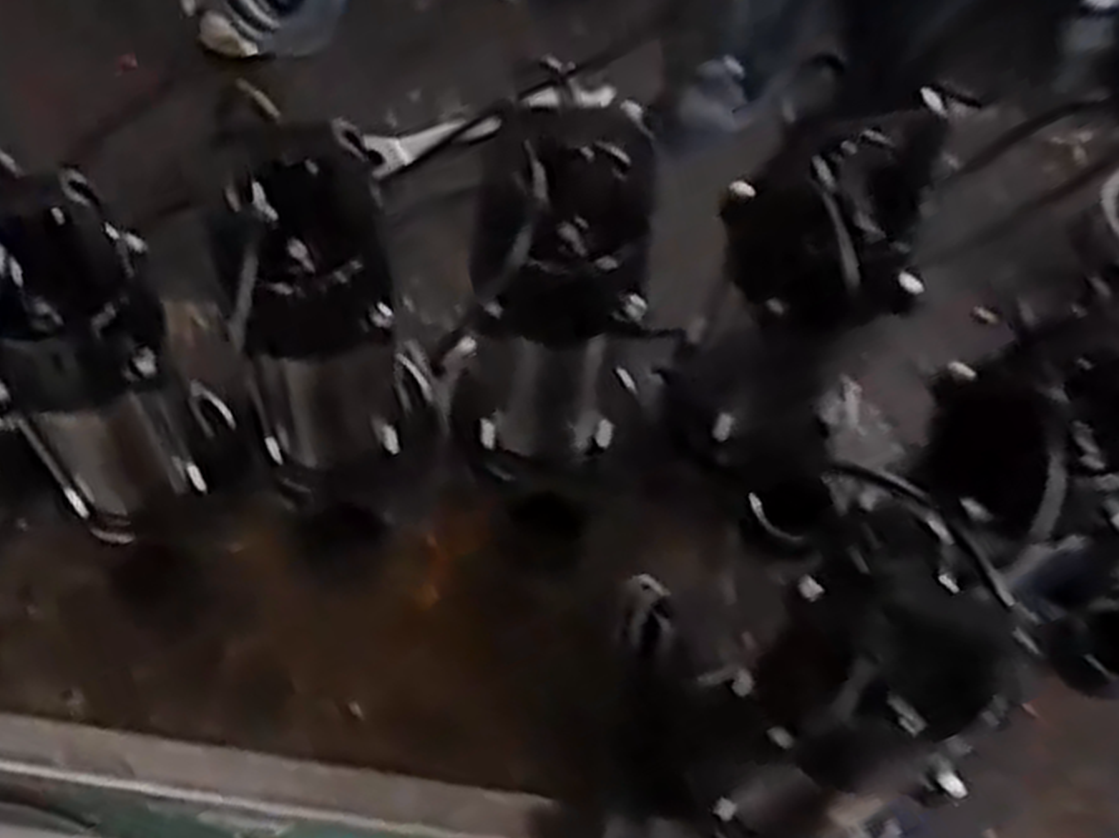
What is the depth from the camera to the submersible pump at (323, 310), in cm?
70.8
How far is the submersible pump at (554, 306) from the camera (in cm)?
70.7
